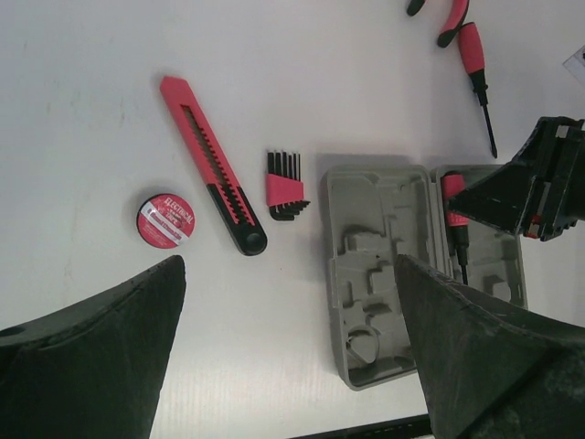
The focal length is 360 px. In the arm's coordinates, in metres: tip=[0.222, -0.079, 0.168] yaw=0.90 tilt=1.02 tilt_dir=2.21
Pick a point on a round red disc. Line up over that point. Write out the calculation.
Round red disc: at (165, 221)
Where the gripper would land: (217, 259)
Gap right in the picture: about -0.042 m
Gap up in the picture: about 0.029 m
Picture right, in the arm's axes = (cos(yaw), sin(yaw)) = (cos(0.90), sin(0.90)) = (0.622, 0.783)
Picture up, in the arm's axes = (-sin(yaw), cos(yaw)) = (-0.783, 0.622)
Move = gap right * picture right + gap up * picture up = -0.042 * (0.622, 0.783) + 0.029 * (-0.783, 0.622) = (-0.049, -0.015) m
Target = tip + move = (0.222, -0.079) + (-0.049, -0.015) = (0.173, -0.094) m
Distance to move = sqrt((-0.049)^2 + (-0.015)^2) = 0.051 m
Lined up before the move (within 0.02 m)? 0.051 >= 0.02, so no
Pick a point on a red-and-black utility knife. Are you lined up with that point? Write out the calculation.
Red-and-black utility knife: at (250, 240)
Where the gripper would land: (217, 259)
Gap right in the picture: about 0.024 m
Gap up in the picture: about 0.015 m
Picture right, in the arm's axes = (cos(yaw), sin(yaw)) = (cos(0.90), sin(0.90)) = (0.622, 0.783)
Picture up, in the arm's axes = (-sin(yaw), cos(yaw)) = (-0.783, 0.622)
Move = gap right * picture right + gap up * picture up = 0.024 * (0.622, 0.783) + 0.015 * (-0.783, 0.622) = (0.003, 0.028) m
Target = tip + move = (0.222, -0.079) + (0.003, 0.028) = (0.225, -0.051) m
Distance to move = sqrt(0.003^2 + 0.028^2) = 0.028 m
Lined up (within 0.02 m)? 0.028 >= 0.02, so no
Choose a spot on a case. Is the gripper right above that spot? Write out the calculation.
Case: at (382, 210)
Where the gripper would land: (217, 259)
Gap right in the picture: about 0.163 m
Gap up in the picture: about 0.047 m
Picture right, in the arm's axes = (cos(yaw), sin(yaw)) = (cos(0.90), sin(0.90)) = (0.622, 0.783)
Picture up, in the arm's axes = (-sin(yaw), cos(yaw)) = (-0.783, 0.622)
Move = gap right * picture right + gap up * picture up = 0.163 * (0.622, 0.783) + 0.047 * (-0.783, 0.622) = (0.065, 0.157) m
Target = tip + move = (0.222, -0.079) + (0.065, 0.157) = (0.287, 0.078) m
Distance to move = sqrt(0.065^2 + 0.157^2) = 0.170 m
Lined up (within 0.02 m)? 0.170 >= 0.02, so no
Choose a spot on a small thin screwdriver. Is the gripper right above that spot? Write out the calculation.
Small thin screwdriver: at (470, 41)
Where the gripper would land: (217, 259)
Gap right in the picture: about 0.288 m
Gap up in the picture: about 0.252 m
Picture right, in the arm's axes = (cos(yaw), sin(yaw)) = (cos(0.90), sin(0.90)) = (0.622, 0.783)
Picture up, in the arm's axes = (-sin(yaw), cos(yaw)) = (-0.783, 0.622)
Move = gap right * picture right + gap up * picture up = 0.288 * (0.622, 0.783) + 0.252 * (-0.783, 0.622) = (-0.018, 0.382) m
Target = tip + move = (0.222, -0.079) + (-0.018, 0.382) = (0.204, 0.303) m
Distance to move = sqrt((-0.018)^2 + 0.382^2) = 0.382 m
Lined up (within 0.02 m)? 0.382 >= 0.02, so no
